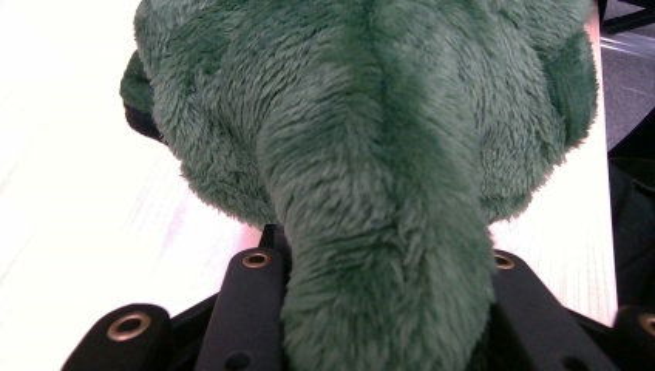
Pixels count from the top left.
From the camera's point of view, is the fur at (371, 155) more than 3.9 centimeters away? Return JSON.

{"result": true}

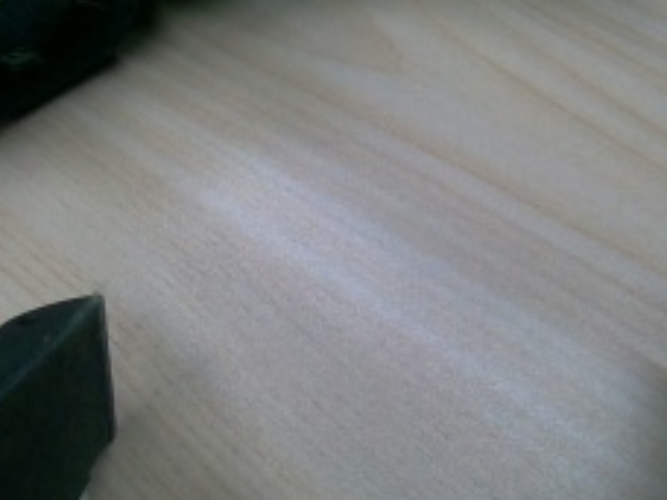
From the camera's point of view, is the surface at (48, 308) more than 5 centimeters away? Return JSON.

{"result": true}

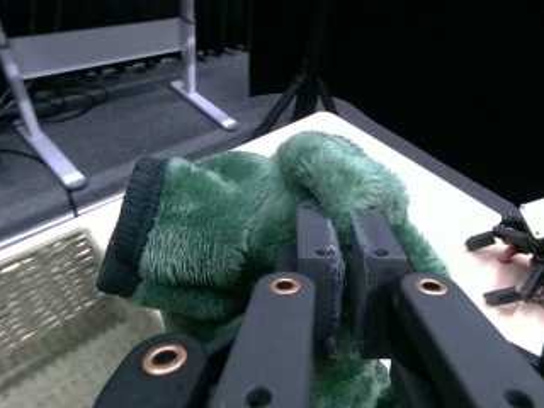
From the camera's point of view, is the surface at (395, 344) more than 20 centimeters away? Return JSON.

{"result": false}

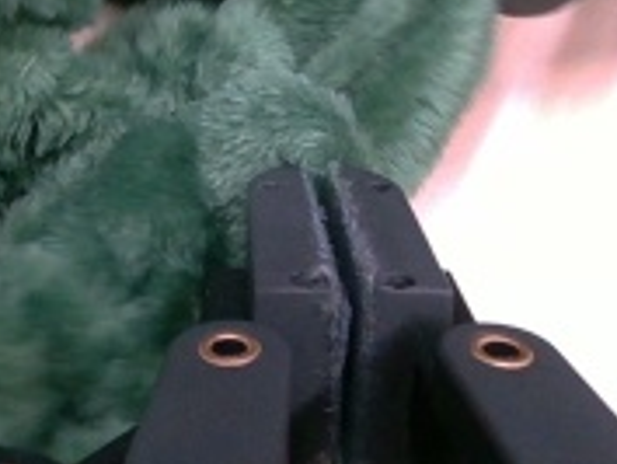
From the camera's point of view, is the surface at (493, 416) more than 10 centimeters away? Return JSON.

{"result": false}

